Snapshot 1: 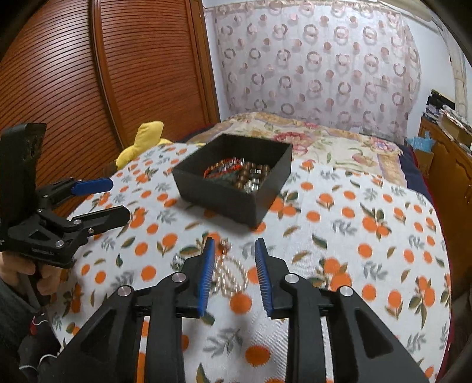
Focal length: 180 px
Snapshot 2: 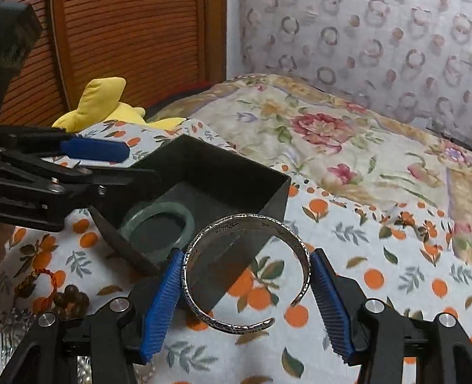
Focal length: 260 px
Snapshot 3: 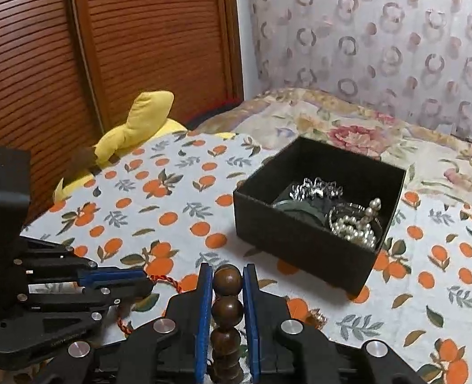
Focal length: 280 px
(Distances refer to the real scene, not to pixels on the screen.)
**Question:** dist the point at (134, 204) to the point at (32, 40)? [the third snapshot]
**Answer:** They're about 0.671 m apart.

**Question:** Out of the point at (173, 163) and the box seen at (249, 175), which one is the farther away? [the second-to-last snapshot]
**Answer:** The point at (173, 163), I'd say.

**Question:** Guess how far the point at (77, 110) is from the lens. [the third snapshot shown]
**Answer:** Estimated at 0.750 m.

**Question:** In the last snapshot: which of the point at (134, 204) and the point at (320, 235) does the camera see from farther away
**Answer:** The point at (134, 204), I'd say.

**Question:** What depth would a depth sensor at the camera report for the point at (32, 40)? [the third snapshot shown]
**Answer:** About 0.535 m from the camera.

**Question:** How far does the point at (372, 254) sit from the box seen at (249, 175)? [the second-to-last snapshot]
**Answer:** Roughly 0.139 m in a straight line.

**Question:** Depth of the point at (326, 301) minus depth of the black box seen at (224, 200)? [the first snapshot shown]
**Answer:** My estimate is -0.147 m.

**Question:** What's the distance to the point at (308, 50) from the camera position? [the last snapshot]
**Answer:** Roughly 1.861 m from the viewpoint.

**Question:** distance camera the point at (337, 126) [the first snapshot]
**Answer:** It's roughly 1.655 m from the lens.

